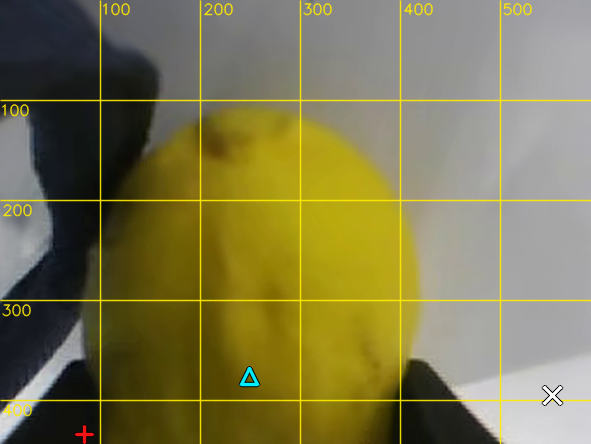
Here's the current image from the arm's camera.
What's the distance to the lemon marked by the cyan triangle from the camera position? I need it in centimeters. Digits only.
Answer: 10.0
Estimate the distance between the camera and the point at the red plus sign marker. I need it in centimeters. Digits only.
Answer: 9.4
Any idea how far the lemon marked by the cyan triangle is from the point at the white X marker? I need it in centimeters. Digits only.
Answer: 5.8
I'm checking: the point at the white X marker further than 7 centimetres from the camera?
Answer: Yes
